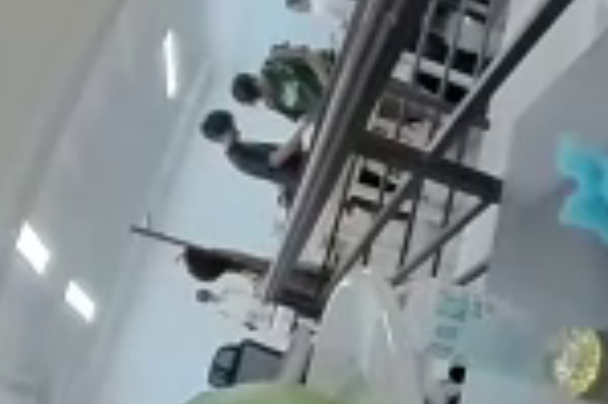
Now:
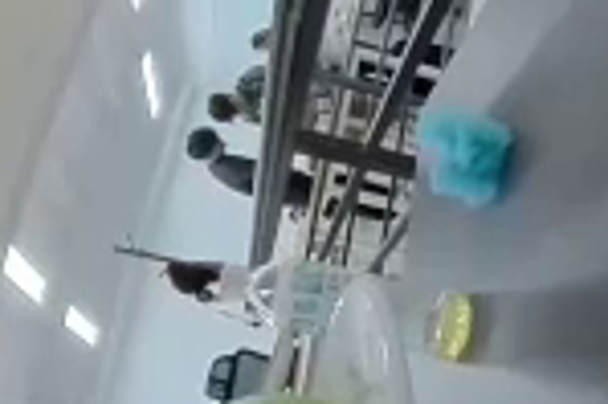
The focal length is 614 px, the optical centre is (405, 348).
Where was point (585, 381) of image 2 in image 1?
out of view
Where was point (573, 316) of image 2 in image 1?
out of view
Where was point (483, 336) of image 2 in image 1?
out of view
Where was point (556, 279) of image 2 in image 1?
out of view
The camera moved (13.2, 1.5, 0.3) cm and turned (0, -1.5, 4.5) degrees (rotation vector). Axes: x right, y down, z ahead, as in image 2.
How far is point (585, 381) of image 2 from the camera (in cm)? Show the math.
Match in image 1: out of view, so can't triangulate
Depth: about 35.8 cm
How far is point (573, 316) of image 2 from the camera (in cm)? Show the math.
Match in image 1: out of view, so can't triangulate
Depth: about 38.7 cm
